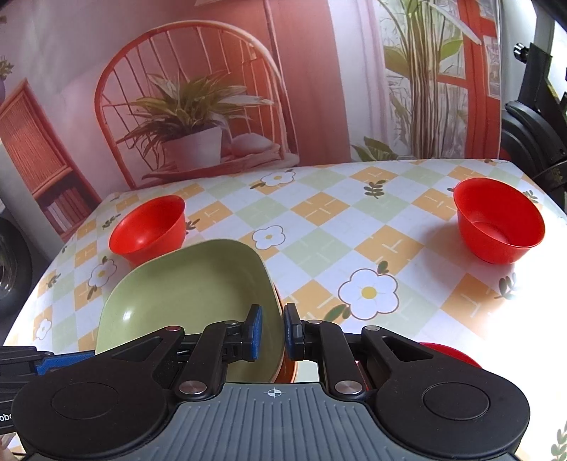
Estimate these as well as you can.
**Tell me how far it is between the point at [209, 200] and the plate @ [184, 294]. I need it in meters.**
0.248

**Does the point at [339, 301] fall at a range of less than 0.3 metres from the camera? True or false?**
True

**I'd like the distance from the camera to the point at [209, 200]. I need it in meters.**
0.417

